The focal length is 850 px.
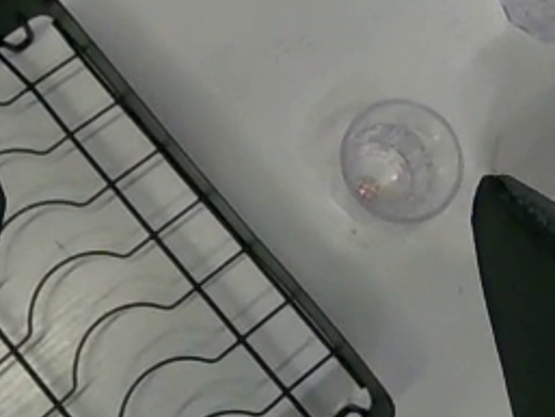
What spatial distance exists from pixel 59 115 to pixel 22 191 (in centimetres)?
4.6

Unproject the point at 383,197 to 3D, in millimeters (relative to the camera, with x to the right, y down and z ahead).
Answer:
(61, -7, 496)

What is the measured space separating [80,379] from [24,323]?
0.138 feet

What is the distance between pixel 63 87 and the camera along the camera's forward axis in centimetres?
47.3

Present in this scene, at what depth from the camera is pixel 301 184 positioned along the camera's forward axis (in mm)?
492

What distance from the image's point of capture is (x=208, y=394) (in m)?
0.465

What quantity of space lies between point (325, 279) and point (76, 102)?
17.2 centimetres

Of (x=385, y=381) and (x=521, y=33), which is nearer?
(x=385, y=381)

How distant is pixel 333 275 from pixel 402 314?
4.4cm

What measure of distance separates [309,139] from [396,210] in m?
0.065

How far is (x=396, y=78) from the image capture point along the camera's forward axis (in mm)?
508

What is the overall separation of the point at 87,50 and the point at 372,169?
0.579 feet

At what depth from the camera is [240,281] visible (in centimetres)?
47.5

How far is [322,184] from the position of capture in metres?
0.493

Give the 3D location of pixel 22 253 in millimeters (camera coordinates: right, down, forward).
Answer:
(-138, 24, 462)

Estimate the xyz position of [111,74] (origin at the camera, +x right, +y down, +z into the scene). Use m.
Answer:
(-0.089, -0.072, 0.446)

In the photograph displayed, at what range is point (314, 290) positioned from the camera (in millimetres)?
485

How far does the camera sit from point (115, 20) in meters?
0.491

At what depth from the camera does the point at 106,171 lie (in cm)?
47.1
